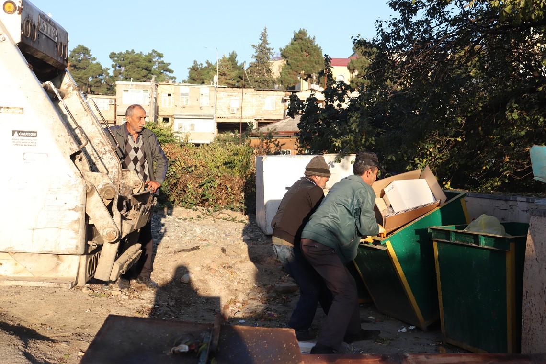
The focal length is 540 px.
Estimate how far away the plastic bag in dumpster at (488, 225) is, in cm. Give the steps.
Edges: (465, 229), (506, 233)
True span ≈ 35.0 cm
Span in pixels = √((506 − 465)² + (233 − 229)²) = 41 px
Depth = focal length × true span ÷ span in pixels = 540 × 35.0 ÷ 41 = 461.0 cm
